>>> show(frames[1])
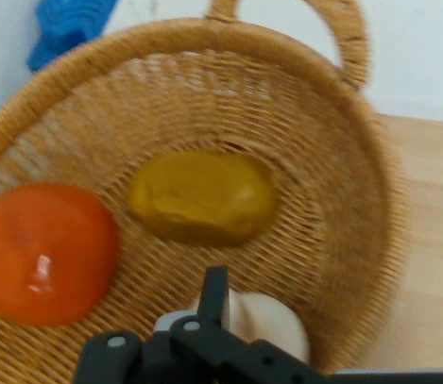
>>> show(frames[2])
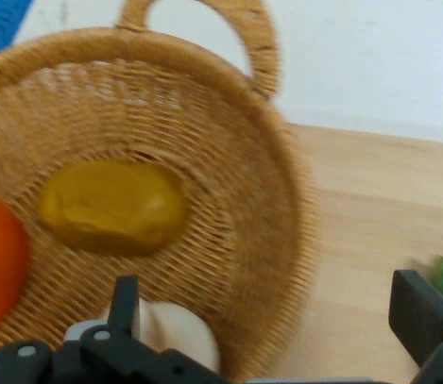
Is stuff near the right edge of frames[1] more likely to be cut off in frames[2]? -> no
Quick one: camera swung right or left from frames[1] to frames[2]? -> right
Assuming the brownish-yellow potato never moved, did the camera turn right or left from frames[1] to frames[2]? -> right
